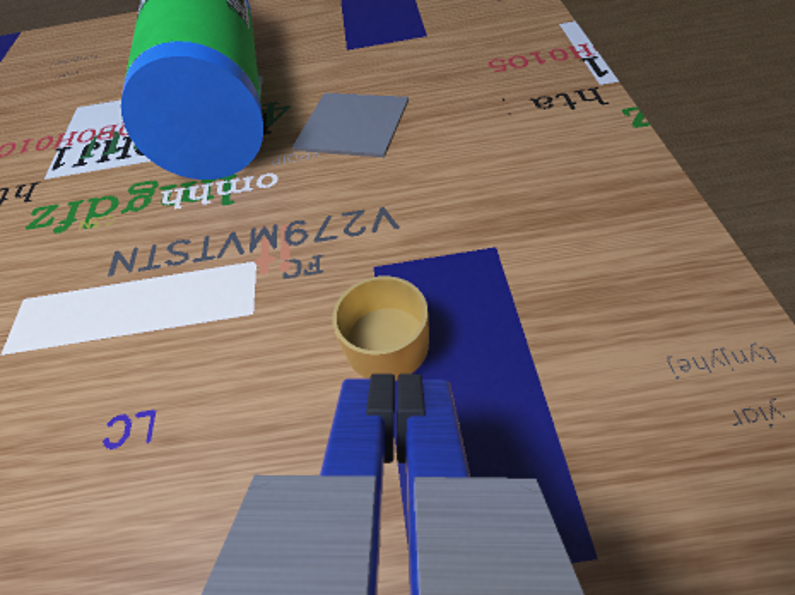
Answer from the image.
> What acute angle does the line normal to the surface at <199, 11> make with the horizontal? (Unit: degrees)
64
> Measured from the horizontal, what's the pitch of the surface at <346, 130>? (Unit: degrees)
0
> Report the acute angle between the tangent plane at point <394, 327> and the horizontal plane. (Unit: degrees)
0
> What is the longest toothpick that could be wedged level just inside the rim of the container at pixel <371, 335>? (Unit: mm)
34
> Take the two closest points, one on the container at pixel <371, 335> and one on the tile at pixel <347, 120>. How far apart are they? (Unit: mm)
108
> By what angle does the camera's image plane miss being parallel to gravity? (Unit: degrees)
52
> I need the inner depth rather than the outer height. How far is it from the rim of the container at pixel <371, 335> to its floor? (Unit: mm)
19
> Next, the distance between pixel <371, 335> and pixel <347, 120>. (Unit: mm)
161
